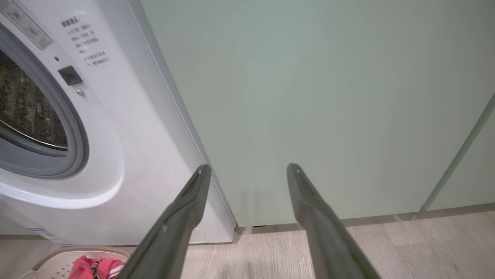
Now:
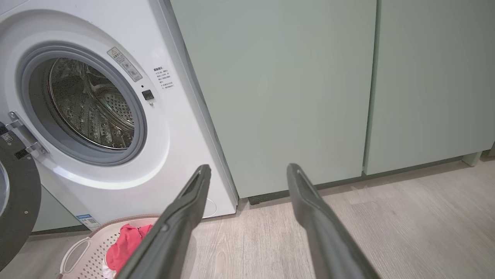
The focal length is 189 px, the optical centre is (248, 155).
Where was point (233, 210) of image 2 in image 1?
[229, 239]
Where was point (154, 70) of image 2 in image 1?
[64, 26]
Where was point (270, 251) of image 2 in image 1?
out of view
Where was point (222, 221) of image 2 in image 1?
[214, 248]
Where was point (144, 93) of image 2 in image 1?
[62, 72]
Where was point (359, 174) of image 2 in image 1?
[417, 209]
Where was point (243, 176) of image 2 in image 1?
[245, 205]
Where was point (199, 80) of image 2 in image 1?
[163, 49]
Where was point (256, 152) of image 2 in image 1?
[268, 177]
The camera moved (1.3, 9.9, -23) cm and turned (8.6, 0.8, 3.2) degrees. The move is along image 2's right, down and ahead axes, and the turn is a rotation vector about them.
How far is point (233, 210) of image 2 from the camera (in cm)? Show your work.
Same point in image 1: (229, 239)
Lens distortion: small
With the camera's turn undone = (229, 239) rotated by (-8.6, -0.8, -3.2) degrees = (231, 277)
Shift in y = 277 - 210 = 67 px
Pixels from centre = 277 - 155 = 122 px
Depth = (focal length * move down - pixels from centre * move ahead) / shift = (189 * 9.9 - 122 * (-23)) / 67 = (1871.1 - (-2806)) / 67 = 4677.1 / 67 = 69.8 cm
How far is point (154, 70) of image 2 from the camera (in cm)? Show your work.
Same point in image 1: (64, 26)
Lens distortion: too large to triangulate
Depth: about 42.8 cm
